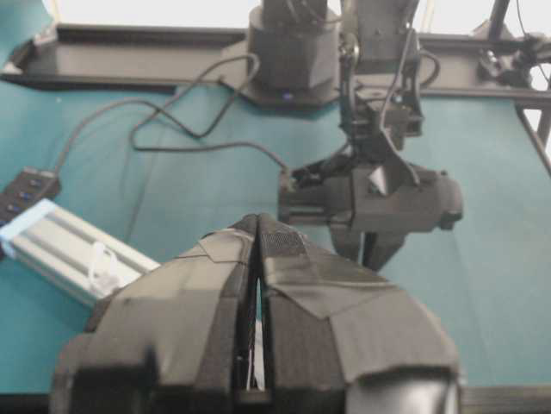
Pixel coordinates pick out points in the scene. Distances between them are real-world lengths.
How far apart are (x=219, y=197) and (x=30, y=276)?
21.1 cm

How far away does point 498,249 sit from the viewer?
0.564 meters

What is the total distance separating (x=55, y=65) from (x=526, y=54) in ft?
2.270

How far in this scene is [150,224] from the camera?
58.1 cm

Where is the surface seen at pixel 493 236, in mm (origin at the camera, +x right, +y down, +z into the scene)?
(241, 35, 577)

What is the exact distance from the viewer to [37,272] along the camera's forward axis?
1.711 feet

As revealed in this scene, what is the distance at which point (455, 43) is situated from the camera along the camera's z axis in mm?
864

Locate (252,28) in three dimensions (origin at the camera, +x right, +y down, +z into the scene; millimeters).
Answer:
(-16, -230, 717)

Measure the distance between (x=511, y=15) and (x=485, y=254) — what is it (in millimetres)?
461

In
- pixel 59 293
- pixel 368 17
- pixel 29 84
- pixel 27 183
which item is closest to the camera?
pixel 368 17

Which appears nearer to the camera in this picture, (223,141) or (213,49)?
(223,141)

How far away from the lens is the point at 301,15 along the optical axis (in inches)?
27.68

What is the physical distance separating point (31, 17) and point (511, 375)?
0.823 m

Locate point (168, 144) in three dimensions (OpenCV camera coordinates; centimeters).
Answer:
(-12.1, -7.4, 68.7)

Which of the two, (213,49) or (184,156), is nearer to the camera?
(184,156)

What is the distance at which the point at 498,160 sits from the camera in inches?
26.54

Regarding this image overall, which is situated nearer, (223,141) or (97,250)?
(97,250)

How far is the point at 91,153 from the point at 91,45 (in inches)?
10.95

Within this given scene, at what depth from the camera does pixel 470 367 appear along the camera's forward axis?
45.9 cm

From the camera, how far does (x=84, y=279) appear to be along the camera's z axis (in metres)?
0.485

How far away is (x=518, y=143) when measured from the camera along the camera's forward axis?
2.300 feet

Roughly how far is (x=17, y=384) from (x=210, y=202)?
10.39 inches

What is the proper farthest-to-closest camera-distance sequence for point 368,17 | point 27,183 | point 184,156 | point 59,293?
1. point 184,156
2. point 27,183
3. point 59,293
4. point 368,17
